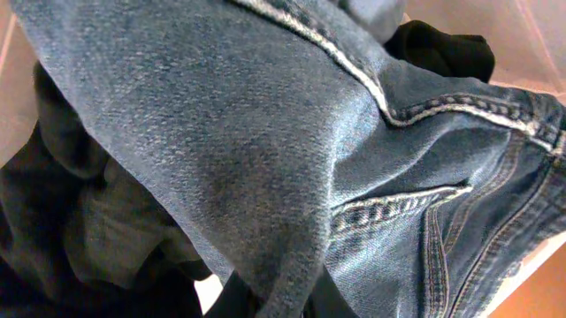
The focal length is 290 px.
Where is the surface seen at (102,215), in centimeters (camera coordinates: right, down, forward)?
(-8.1, 2.5, 12.7)

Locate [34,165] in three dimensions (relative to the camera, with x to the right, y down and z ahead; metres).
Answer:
(-0.109, 0.002, 0.124)

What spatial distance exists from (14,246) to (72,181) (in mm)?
37

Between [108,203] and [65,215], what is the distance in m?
0.028

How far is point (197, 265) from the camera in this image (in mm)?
170

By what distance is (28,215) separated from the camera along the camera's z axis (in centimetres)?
12.6

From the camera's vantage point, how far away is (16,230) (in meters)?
0.125

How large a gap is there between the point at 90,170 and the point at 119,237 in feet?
0.112

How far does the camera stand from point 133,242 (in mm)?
133

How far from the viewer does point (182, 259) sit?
161 millimetres

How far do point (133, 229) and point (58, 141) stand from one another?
0.047 metres

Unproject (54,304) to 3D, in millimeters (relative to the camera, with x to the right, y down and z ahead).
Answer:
(-112, 70, 138)

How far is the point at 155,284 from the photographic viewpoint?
0.168 meters

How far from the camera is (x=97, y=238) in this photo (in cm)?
13.1

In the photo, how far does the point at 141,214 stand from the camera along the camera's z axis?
127 millimetres

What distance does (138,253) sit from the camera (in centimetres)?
13.7

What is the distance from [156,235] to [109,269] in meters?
0.033

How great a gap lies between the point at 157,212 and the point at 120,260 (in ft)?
0.115
